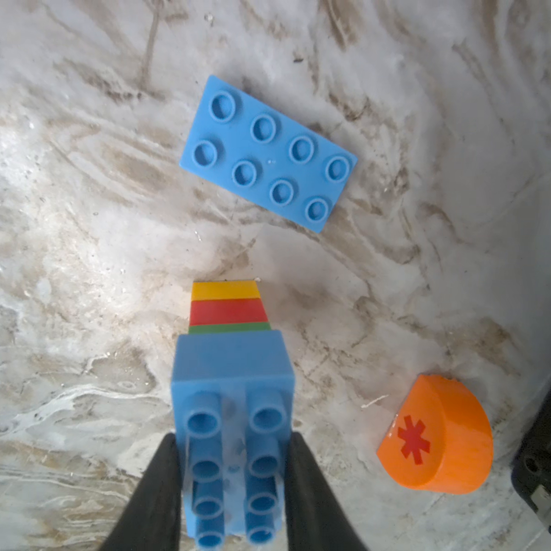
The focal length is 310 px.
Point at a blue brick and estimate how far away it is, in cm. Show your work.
Location: (251, 150)
Opposite edges: (194, 120), (339, 194)
Size in pixels = sqrt((339 - 194)^2 + (194 - 120)^2) = 163 px
Actual size ≈ 6.3 cm
Distance = focal length * actual size / size in pixels = 310 * 6.3 / 163 = 12.0 cm
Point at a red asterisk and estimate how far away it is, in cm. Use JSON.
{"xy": [417, 444], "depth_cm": 18.0}
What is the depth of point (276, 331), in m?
0.093
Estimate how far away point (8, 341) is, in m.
0.158
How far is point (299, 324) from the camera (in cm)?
16.9
